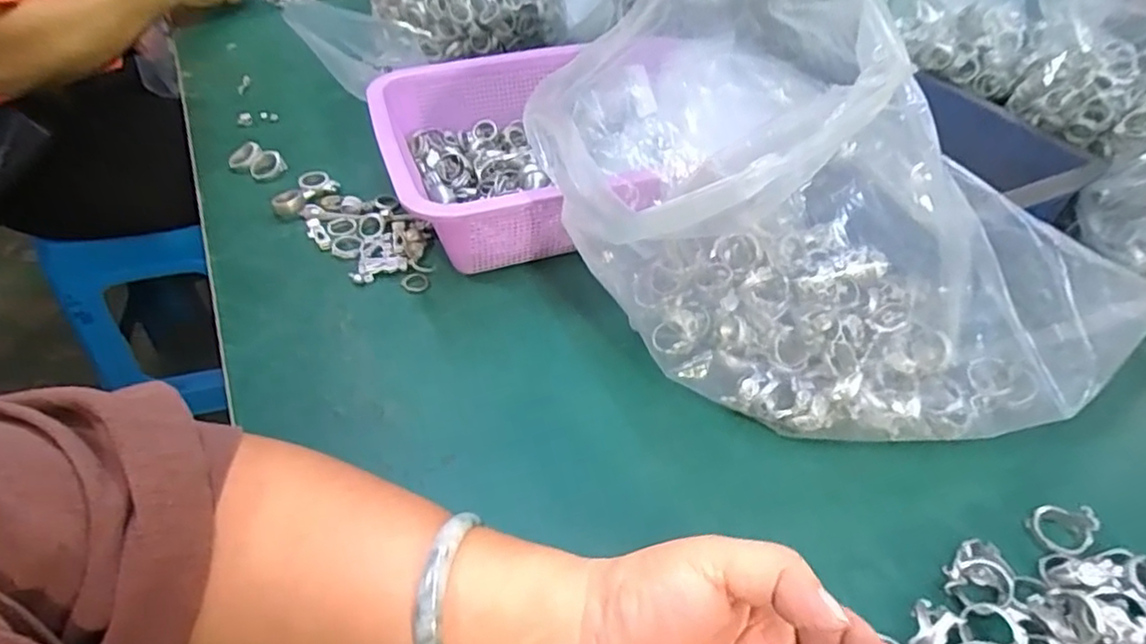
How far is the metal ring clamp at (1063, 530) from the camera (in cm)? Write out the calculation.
Edge pixels: (1026, 527), (1100, 527)
True size ≈ 3.8 cm
Size in the image = 1100 - 1026 = 74 px
Focal length ≈ 640 px
Distance from the camera = focal length · true size / size in the image = 640 · 3.8 / 74 = 32.9 cm
